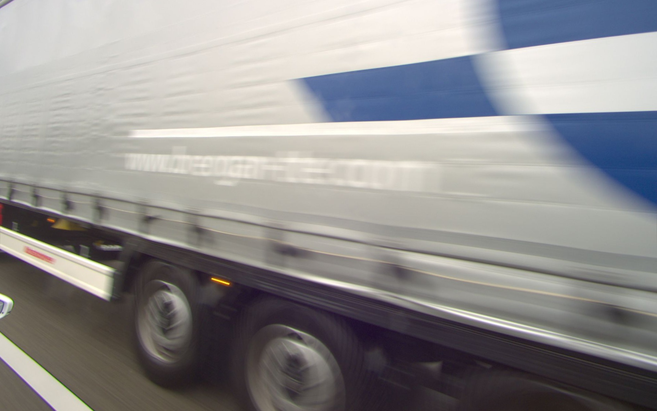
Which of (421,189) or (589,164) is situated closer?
(589,164)

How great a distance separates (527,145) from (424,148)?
0.43 m

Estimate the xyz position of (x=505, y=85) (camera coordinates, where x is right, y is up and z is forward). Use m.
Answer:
(0.68, 0.48, 1.30)

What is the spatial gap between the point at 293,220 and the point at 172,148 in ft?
4.57

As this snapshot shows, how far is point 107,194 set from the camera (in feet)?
10.0

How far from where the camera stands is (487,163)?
1.38 m

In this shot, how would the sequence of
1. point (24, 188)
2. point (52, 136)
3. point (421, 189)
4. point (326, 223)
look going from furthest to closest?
point (24, 188), point (52, 136), point (326, 223), point (421, 189)

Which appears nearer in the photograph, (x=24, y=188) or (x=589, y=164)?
(x=589, y=164)

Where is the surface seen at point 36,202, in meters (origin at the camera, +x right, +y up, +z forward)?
(-3.35, 0.14, 3.85)

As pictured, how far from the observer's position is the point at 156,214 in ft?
8.33

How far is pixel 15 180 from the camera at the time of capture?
4239 mm

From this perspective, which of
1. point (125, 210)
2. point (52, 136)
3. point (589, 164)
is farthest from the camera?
point (52, 136)

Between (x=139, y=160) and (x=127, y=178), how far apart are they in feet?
0.58

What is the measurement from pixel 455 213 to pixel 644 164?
65 cm

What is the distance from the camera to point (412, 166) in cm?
159

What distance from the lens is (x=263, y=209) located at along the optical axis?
6.54 feet

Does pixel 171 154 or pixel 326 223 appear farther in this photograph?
pixel 171 154

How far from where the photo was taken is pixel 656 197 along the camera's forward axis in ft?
3.48

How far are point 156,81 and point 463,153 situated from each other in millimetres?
2478

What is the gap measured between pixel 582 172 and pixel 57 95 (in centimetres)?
514

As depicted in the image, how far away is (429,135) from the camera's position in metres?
1.52

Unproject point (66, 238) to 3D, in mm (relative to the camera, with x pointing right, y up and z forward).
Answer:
(-2555, -223, 3281)

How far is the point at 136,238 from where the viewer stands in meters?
2.60
